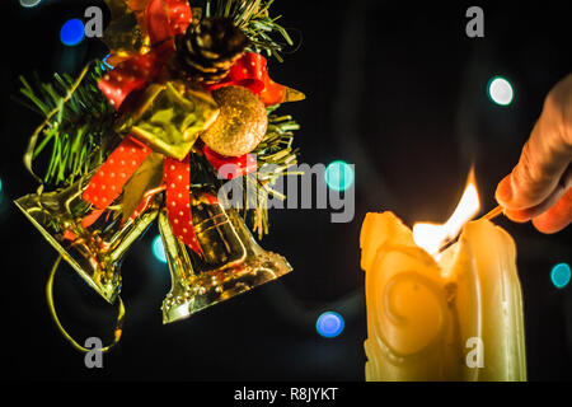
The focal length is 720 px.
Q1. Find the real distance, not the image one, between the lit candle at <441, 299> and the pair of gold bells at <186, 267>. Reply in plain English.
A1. The distance of the lit candle at <441, 299> from the pair of gold bells at <186, 267> is about 117 millimetres.

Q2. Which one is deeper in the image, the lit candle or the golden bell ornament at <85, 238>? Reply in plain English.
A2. Of the golden bell ornament at <85, 238> and the lit candle, the one farther from the camera is the golden bell ornament.

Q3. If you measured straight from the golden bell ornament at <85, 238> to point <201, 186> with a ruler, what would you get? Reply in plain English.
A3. The Euclidean distance from the golden bell ornament at <85, 238> to point <201, 186> measures 57 millimetres.

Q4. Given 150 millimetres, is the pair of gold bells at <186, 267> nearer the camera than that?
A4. No.

